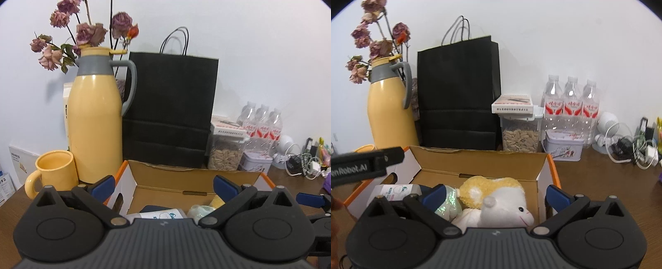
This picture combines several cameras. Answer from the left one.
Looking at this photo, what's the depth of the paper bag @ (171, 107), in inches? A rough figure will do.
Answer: approx. 17 inches
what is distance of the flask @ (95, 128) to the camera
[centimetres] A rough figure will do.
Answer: approx. 30 centimetres
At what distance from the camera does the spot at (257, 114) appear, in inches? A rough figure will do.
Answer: approx. 19 inches
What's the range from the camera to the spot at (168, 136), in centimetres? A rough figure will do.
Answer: approx. 44 centimetres
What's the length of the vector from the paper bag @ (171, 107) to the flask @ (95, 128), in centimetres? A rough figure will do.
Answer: approx. 21 centimetres
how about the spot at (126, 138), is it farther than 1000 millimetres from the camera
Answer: no
